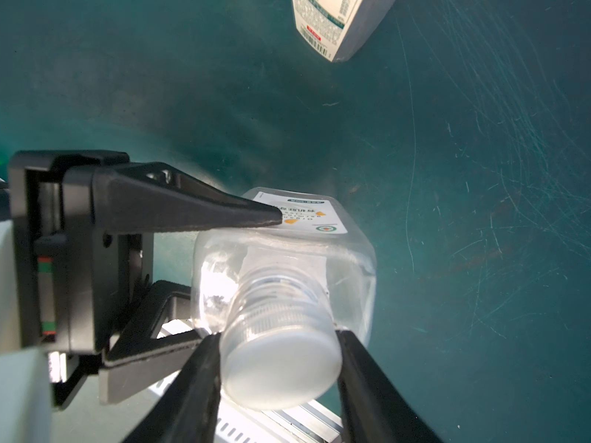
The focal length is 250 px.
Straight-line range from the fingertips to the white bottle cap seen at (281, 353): 2.0 cm.
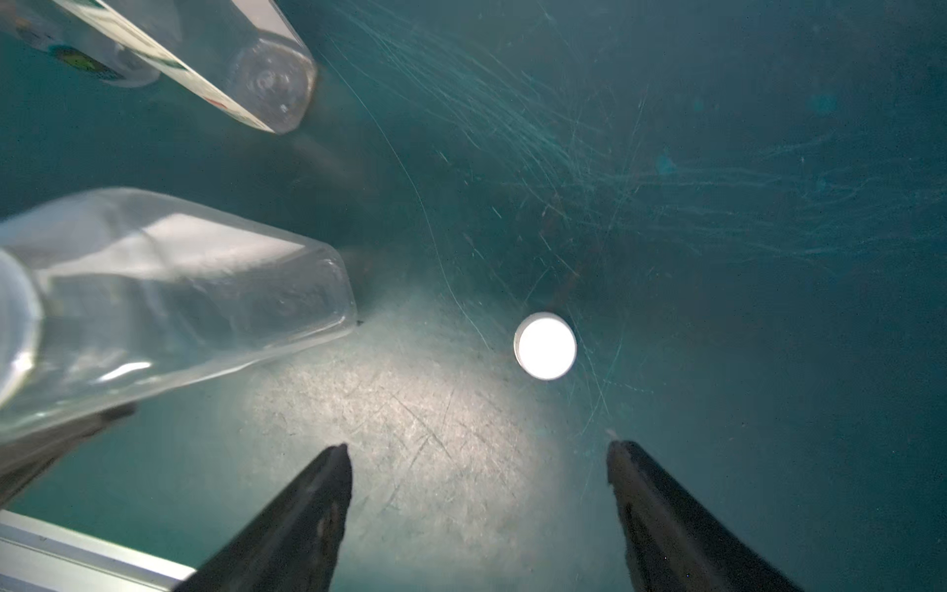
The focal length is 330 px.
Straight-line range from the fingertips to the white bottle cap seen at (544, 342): 13.3 cm.
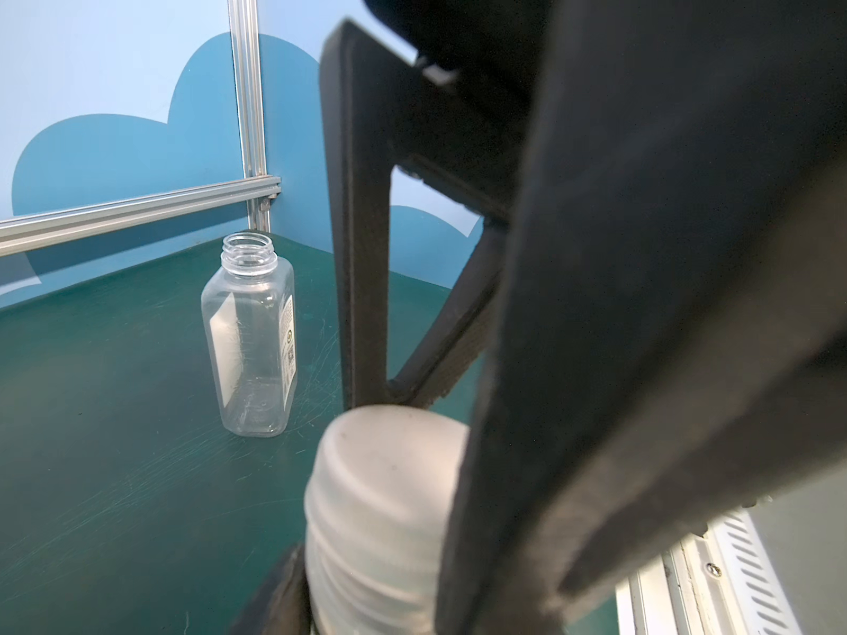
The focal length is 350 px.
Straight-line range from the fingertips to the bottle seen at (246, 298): 20.6 cm.
